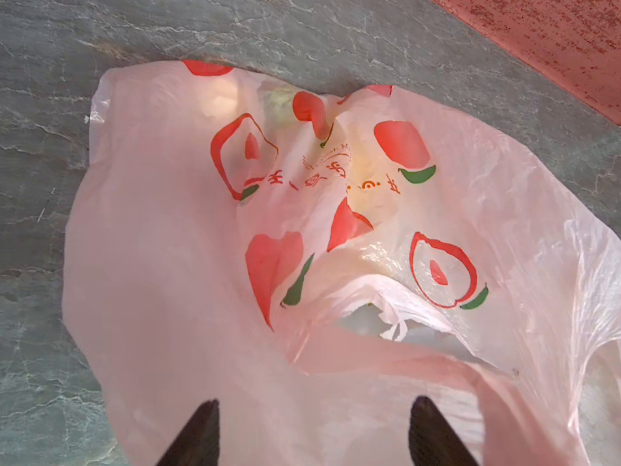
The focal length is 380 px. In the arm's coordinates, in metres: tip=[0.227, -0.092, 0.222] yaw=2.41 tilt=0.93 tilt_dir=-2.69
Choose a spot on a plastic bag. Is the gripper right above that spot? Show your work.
Plastic bag: pixel (355, 178)
Where the gripper would land: (171, 384)
Error right in the picture ≈ 0.092 m
Error up in the picture ≈ 0.126 m
Picture right, in the arm's axes = (cos(yaw), sin(yaw)) = (cos(2.41), sin(2.41)) = (-0.744, 0.668)
Picture up, in the arm's axes = (-sin(yaw), cos(yaw)) = (-0.668, -0.744)
Move = error right · picture right + error up · picture up = 0.092 · (-0.744, 0.668) + 0.126 · (-0.668, -0.744) = (-0.153, -0.032) m
New position = tip + move = (0.227, -0.092) + (-0.153, -0.032) = (0.074, -0.124) m
Distance to move = √((-0.153)² + (-0.032)²) = 0.156 m
Lined up (within 0.02 m)? 0.156 ≥ 0.02, so no
